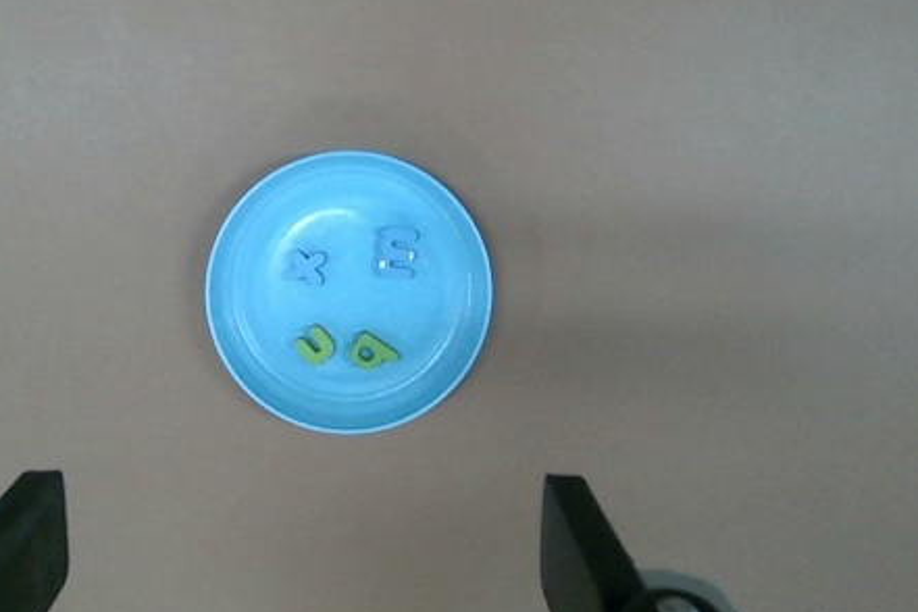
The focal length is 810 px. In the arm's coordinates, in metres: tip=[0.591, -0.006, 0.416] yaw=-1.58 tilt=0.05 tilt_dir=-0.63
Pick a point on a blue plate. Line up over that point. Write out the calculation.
Blue plate: pixel (350, 267)
Where the gripper would land: (323, 276)
Error right in the picture ≈ 0.019 m
Error up in the picture ≈ 0.005 m
Picture right, in the arm's axes = (cos(yaw), sin(yaw)) = (cos(-1.58), sin(-1.58)) = (-0.009, -1.000)
Picture up, in the arm's axes = (-sin(yaw), cos(yaw)) = (1.000, -0.009)
Move = error right × picture right + error up × picture up = 0.019 × (-0.009, -1.000) + 0.005 × (1.000, -0.009) = (0.005, -0.019) m
Target = tip + move = (0.591, -0.006) + (0.005, -0.019) = (0.596, -0.025) m
Length of the move = √(0.005² + (-0.019)²) = 0.01965 m
Lined up before the move (within 0.02 m)? 0.01965 < 0.02, so yes
